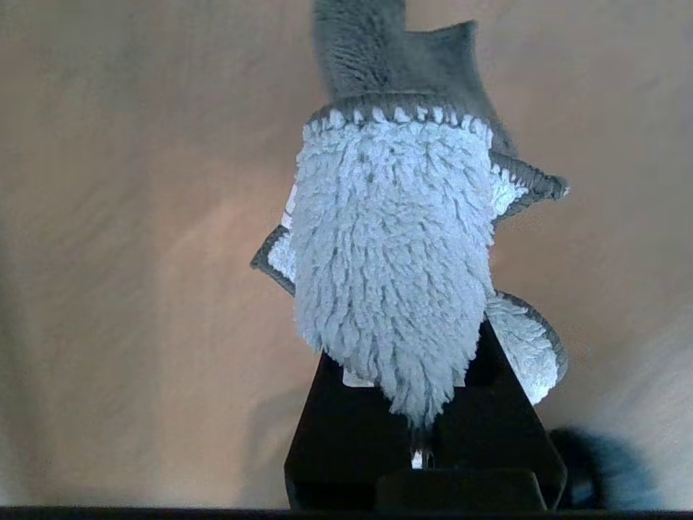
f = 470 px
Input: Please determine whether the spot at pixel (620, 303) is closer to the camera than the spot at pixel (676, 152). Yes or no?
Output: no
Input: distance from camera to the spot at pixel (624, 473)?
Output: 16 inches
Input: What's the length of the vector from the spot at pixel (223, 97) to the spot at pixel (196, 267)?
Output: 6 inches
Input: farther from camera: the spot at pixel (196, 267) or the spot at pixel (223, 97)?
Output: the spot at pixel (196, 267)
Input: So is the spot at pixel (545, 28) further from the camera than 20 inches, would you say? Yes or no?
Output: no
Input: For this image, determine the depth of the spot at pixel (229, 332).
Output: 17 inches
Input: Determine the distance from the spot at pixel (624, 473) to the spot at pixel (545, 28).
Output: 15 inches
